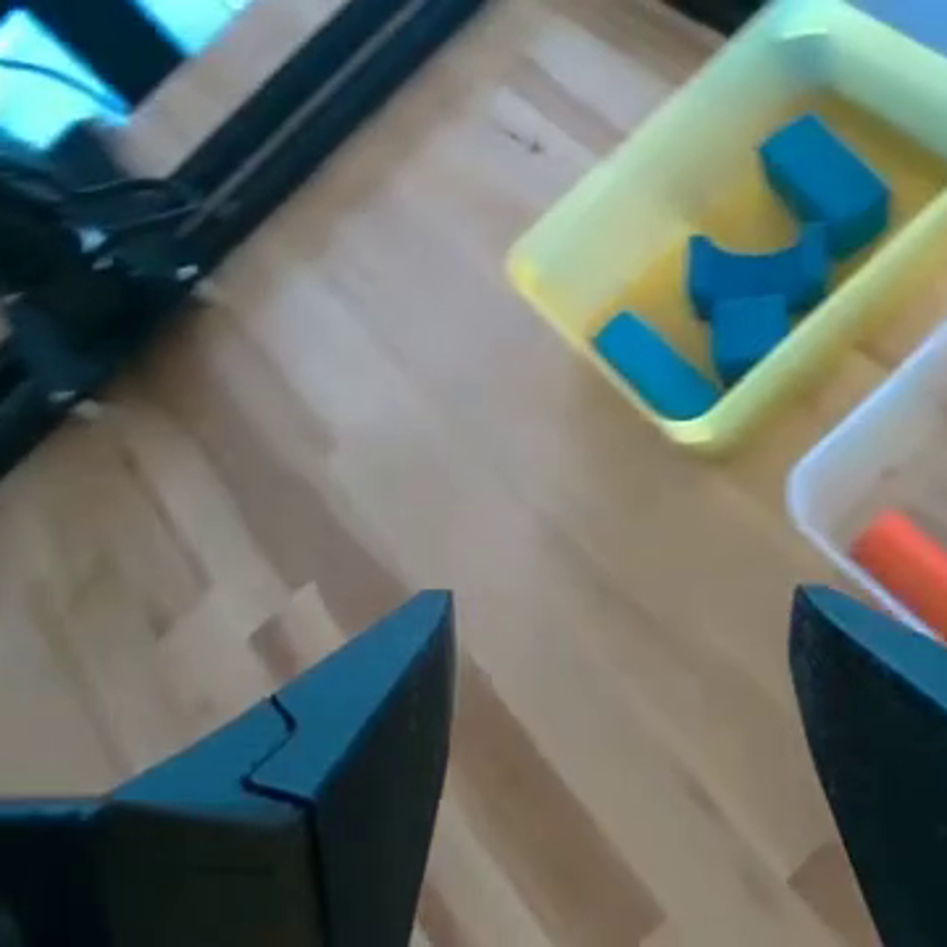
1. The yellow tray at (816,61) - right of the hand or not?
Yes.
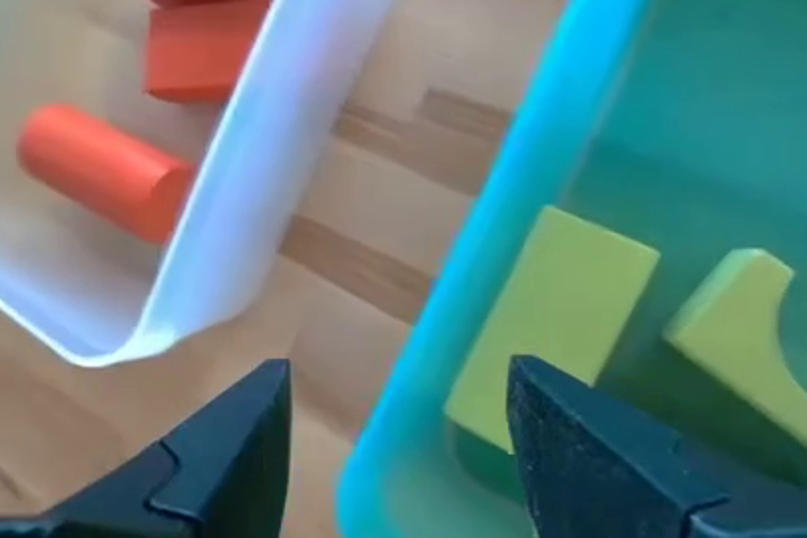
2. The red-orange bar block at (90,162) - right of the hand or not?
No.
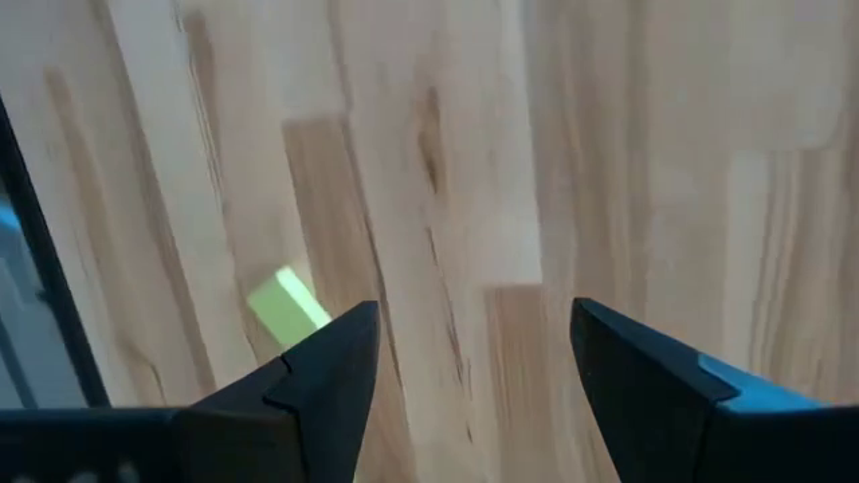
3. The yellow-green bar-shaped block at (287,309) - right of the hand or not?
No.
